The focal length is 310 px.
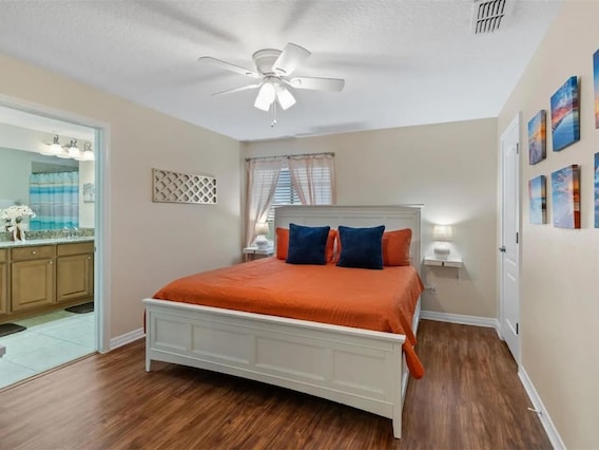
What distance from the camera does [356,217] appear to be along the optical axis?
4.07 m

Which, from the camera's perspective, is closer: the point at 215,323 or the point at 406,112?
the point at 215,323

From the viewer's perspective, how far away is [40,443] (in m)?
1.83

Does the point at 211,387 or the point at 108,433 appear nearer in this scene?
the point at 108,433

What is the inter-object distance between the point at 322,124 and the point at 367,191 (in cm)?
108

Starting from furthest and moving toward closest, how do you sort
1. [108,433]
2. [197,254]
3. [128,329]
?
1. [197,254]
2. [128,329]
3. [108,433]

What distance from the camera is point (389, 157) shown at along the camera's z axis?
4.06 m

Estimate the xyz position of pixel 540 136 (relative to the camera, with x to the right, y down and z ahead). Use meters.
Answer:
(1.56, -0.57, 1.94)

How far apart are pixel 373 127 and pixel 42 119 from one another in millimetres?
3926

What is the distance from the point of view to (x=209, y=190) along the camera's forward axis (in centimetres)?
433

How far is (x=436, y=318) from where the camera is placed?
12.4ft

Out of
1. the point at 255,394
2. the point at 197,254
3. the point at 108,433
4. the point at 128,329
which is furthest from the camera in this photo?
the point at 197,254

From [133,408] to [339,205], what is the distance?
305cm

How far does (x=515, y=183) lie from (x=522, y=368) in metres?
1.55

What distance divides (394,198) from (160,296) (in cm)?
294

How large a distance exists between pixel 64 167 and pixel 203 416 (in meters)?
4.62

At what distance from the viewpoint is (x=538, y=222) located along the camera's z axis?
199 cm

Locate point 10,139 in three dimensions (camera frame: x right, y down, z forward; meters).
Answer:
(-3.78, -1.11, 4.24)

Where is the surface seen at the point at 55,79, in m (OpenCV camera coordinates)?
(-2.03, -1.21, 2.69)

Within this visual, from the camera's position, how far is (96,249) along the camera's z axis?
305cm

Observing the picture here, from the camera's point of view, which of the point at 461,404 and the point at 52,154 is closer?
the point at 461,404

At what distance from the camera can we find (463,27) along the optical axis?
1867mm

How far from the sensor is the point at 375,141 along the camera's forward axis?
4.13 m
